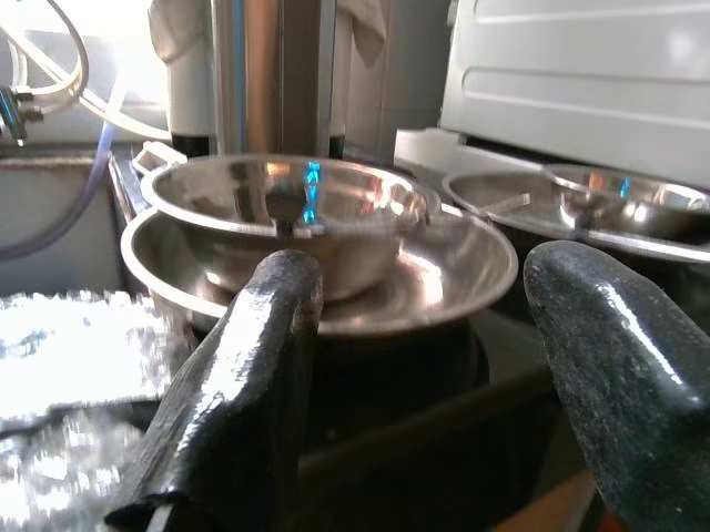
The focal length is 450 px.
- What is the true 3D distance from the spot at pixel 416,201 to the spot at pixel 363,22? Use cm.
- 35.5 centimeters
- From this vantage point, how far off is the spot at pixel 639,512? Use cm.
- 6.1 centimeters
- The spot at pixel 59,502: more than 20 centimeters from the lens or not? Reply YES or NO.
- NO
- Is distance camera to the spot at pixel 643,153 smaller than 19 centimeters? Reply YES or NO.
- NO
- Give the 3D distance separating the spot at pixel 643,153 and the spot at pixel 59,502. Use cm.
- 46.9 centimeters
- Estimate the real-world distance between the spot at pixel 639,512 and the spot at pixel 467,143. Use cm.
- 54.7 centimeters
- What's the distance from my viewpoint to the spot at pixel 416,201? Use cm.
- 24.1 centimeters
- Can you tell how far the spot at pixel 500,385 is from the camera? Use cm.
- 17.7 centimeters
